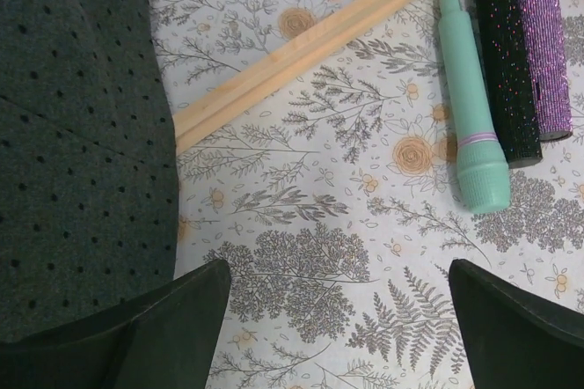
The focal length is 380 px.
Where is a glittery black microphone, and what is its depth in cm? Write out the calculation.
Pixel: (507, 83)
Opposite edges: (486, 85), (531, 79)
Apparent span = √((531 − 486)² + (85 − 79)²) = 45 px
True span ≈ 4.3 cm
Distance from the camera = focal length × true span ÷ apparent span = 380 × 4.3 ÷ 45 = 36.3 cm
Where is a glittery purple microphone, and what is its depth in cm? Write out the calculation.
Pixel: (551, 37)
Opposite edges: (531, 71), (566, 66)
Apparent span = √((566 − 531)² + (71 − 66)²) = 35 px
True span ≈ 3.4 cm
Distance from the camera = focal length × true span ÷ apparent span = 380 × 3.4 ÷ 35 = 36.9 cm
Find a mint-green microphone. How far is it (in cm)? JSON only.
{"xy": [481, 160], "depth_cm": 33.3}
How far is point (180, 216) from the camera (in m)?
0.349
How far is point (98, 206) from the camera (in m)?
0.240
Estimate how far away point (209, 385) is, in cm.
32.5
